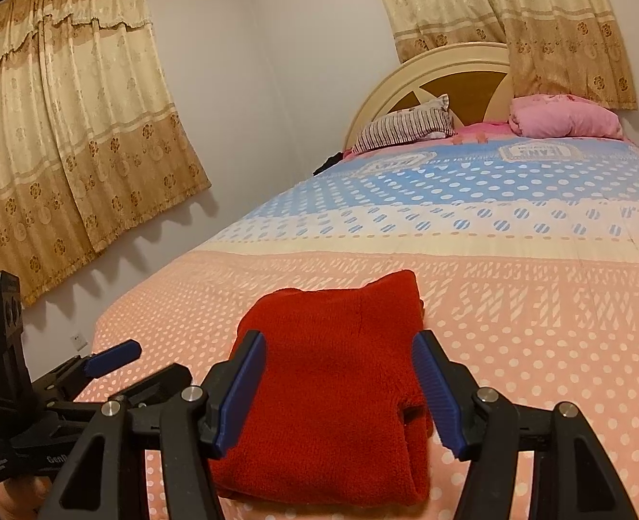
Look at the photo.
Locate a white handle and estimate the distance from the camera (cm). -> not in this picture
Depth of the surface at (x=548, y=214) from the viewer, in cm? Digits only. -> 40.7
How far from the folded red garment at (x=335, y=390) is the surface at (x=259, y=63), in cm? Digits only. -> 255.7
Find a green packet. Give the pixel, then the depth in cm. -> not in this picture
